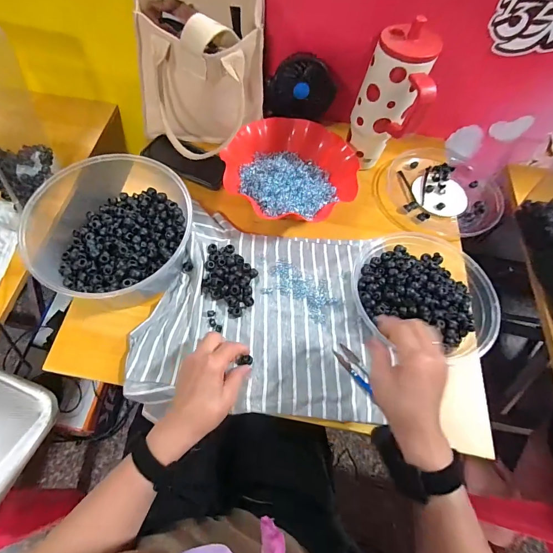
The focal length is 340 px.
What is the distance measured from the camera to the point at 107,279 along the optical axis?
435mm

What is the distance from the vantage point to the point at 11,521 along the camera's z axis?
56.2 cm

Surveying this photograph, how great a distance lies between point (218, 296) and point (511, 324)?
3.557 ft

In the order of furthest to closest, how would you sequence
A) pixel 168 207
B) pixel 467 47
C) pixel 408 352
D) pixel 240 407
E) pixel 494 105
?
pixel 494 105 → pixel 467 47 → pixel 168 207 → pixel 240 407 → pixel 408 352

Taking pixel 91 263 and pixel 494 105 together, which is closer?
pixel 91 263

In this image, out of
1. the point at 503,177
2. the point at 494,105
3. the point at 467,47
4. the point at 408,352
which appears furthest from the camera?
the point at 503,177

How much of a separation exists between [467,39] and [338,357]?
55.4cm

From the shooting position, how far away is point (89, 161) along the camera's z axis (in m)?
0.479

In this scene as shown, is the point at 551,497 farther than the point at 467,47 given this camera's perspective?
Yes

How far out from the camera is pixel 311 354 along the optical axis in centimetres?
48.4

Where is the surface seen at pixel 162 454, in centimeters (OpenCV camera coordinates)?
(-12.6, 19.1, 35.2)

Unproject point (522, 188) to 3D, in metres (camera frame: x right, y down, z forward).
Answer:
(0.484, -0.177, 0.740)

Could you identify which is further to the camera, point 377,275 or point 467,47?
point 467,47

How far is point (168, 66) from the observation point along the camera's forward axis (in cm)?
48.4

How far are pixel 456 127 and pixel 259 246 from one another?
493 mm

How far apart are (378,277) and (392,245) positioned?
0.075 m

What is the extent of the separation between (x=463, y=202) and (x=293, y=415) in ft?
1.611

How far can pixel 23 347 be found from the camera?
2.509 feet

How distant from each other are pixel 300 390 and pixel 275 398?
35 mm

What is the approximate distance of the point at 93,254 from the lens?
1.482 feet

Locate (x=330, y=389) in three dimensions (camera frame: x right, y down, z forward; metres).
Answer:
(0.067, 0.150, 0.463)

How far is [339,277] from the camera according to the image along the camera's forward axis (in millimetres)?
550

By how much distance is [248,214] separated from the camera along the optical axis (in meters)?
0.592
